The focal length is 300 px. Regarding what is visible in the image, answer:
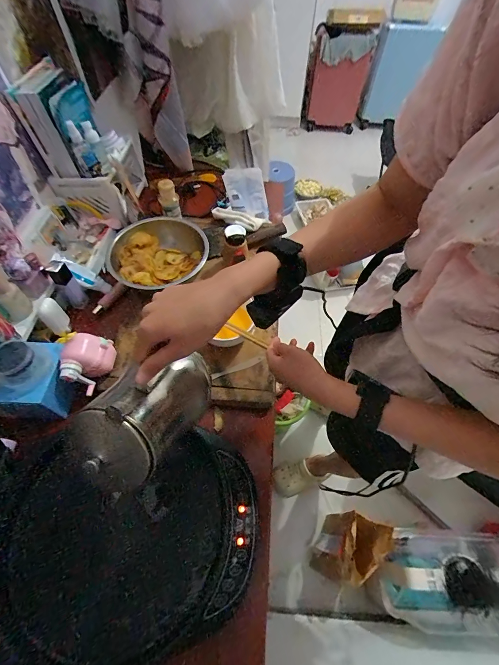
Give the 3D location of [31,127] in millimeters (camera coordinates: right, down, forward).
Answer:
(-480, -452, 670)

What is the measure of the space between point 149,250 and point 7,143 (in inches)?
13.27

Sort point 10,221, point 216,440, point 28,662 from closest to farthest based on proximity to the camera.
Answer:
point 28,662 → point 216,440 → point 10,221

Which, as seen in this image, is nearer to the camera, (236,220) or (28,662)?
(28,662)

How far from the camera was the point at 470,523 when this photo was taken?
1101mm

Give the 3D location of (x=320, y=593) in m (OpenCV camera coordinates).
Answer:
(0.242, 0.890, 1.037)

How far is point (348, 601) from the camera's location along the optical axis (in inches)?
40.49

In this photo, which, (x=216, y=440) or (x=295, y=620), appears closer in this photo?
(x=216, y=440)

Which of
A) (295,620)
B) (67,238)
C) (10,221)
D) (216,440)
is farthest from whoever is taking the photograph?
(295,620)

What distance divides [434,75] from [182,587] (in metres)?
0.615

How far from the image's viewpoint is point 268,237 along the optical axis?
791 millimetres

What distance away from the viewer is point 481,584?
772 millimetres

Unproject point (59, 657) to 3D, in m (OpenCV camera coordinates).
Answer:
(-0.221, 0.377, 0.353)

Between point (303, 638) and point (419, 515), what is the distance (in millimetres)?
566

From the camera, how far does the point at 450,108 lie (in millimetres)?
225

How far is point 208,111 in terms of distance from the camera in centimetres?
109.5

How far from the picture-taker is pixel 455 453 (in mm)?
302

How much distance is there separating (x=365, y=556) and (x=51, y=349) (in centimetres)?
95.5

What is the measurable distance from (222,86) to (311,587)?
1779 mm

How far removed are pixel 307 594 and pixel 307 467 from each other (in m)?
0.395

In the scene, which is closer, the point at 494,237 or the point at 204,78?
the point at 494,237

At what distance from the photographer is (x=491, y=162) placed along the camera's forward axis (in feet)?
0.638

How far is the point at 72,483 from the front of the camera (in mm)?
481
